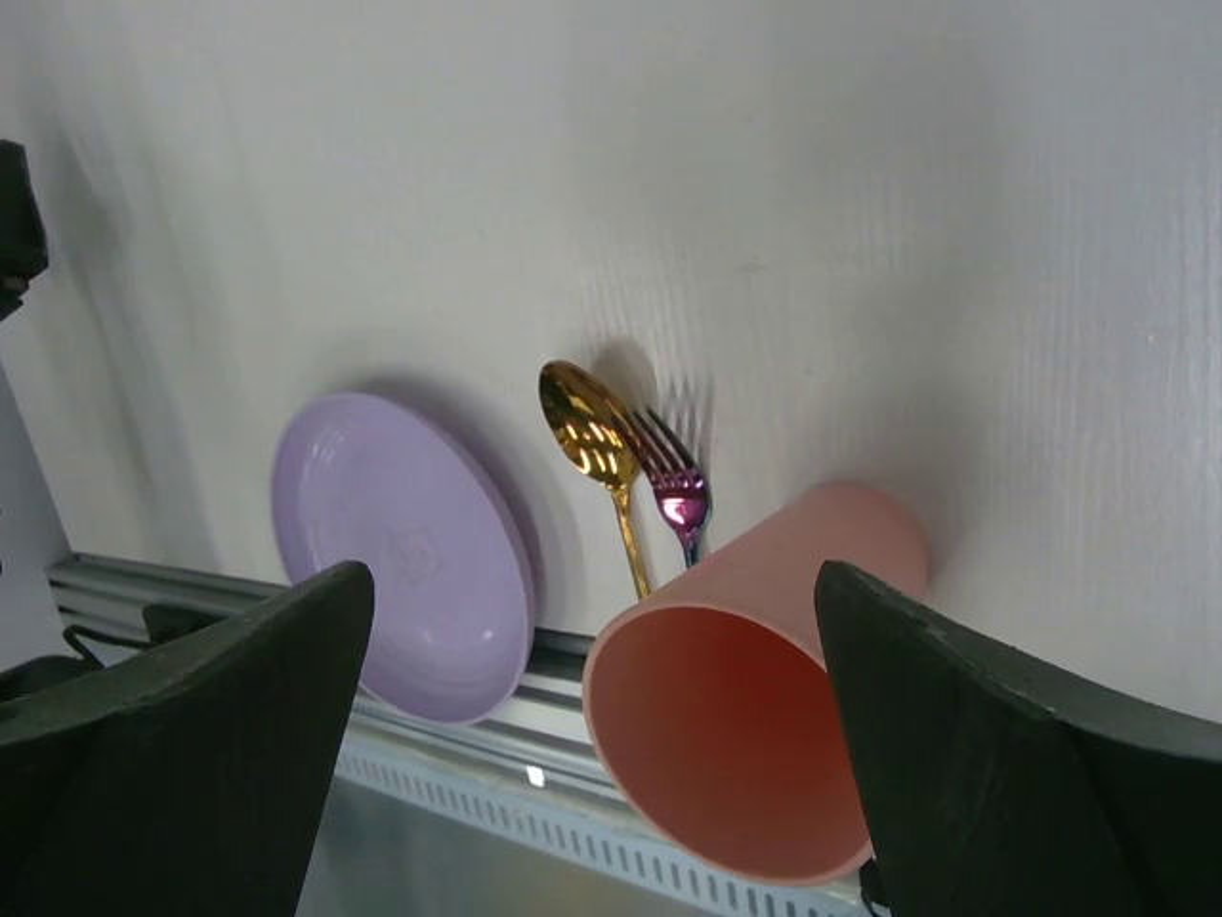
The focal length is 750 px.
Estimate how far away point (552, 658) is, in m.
0.408
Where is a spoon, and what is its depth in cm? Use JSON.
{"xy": [587, 419], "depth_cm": 31.7}
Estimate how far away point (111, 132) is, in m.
0.466
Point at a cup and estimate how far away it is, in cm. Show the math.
Position in the image: (711, 705)
Opposite edges: (706, 860), (780, 510)
Apparent span = √((780 − 706)² + (860 − 510)²) = 358 px
Actual span ≈ 10.9 cm
Distance from the camera = focal length × actual span ÷ apparent span = 750 × 10.9 ÷ 358 = 22.8 cm
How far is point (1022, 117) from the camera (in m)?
0.223
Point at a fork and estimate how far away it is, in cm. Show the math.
Position in the image: (676, 478)
Opposite edges: (646, 410), (700, 534)
Apparent span = √((700 − 646)² + (534 − 410)²) = 135 px
Actual span ≈ 5.9 cm
Distance from the camera = focal length × actual span ÷ apparent span = 750 × 5.9 ÷ 135 = 32.8 cm
